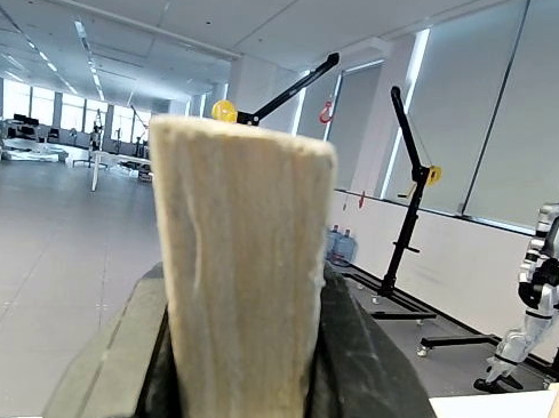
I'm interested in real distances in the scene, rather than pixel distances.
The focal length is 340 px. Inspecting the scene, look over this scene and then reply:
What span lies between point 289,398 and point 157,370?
0.081ft

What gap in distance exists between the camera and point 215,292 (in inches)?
2.26

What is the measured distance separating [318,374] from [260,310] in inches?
0.61

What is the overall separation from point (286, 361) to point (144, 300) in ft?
0.099

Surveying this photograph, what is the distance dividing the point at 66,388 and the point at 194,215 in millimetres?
34

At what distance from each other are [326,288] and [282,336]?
0.055 feet

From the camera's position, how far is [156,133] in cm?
5.3

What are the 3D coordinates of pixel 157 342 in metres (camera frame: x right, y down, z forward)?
(-0.022, 0.024, 0.059)

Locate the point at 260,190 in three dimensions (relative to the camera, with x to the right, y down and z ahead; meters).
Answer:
(-0.003, -0.003, 0.056)

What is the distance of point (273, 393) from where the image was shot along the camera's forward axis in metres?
0.062

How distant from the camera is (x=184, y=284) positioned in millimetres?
57

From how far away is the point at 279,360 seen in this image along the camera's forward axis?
6.1cm

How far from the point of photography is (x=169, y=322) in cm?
5.9

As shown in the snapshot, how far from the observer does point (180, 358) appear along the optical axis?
0.059 m

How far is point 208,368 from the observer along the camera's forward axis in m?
0.060

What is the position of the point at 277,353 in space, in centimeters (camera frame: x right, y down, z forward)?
(0.0, 2.6, 6.0)

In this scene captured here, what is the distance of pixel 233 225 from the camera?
0.184ft

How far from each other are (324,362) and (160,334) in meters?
0.029
